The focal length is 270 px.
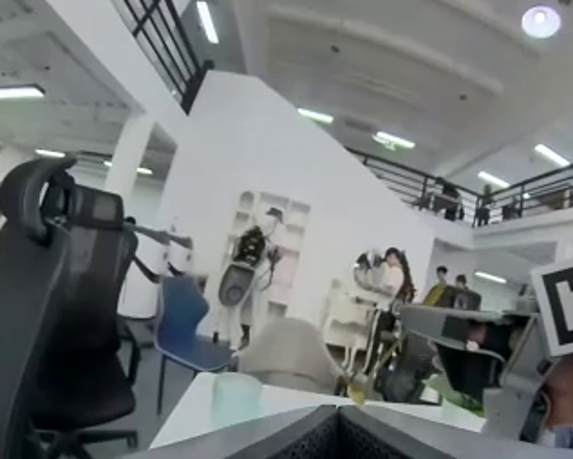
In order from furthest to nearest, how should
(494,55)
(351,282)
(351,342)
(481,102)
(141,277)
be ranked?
(481,102), (494,55), (351,282), (351,342), (141,277)

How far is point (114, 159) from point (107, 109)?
1.205 metres

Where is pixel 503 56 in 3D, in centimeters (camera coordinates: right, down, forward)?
(394.2, -352.6, 393.0)

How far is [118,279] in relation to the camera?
1127mm

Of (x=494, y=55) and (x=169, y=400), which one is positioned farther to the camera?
(x=494, y=55)

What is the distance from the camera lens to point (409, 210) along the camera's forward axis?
3.722 meters

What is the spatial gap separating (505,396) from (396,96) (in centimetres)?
723.5

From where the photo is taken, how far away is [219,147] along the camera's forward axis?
12.109 ft

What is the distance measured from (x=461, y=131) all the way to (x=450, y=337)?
25.539 ft

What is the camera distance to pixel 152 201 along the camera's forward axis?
5354mm

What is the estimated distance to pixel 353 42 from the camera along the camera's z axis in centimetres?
515.2

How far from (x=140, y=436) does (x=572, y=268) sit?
1703 mm

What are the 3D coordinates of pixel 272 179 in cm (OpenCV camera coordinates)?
(-19.2, -65.0, 361.1)

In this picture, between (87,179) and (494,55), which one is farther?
(87,179)

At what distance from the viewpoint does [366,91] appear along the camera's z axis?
626.4cm

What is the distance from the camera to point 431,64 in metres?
4.888

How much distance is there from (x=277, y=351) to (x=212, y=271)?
2.282 m

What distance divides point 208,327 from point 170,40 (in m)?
3.624

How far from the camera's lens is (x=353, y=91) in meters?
6.424

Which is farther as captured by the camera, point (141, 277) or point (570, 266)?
point (141, 277)

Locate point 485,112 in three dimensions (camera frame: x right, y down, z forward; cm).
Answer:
(449.6, -292.3, 527.6)

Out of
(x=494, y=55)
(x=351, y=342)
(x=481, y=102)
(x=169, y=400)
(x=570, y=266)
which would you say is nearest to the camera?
(x=570, y=266)

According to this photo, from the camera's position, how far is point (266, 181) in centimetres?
360.0
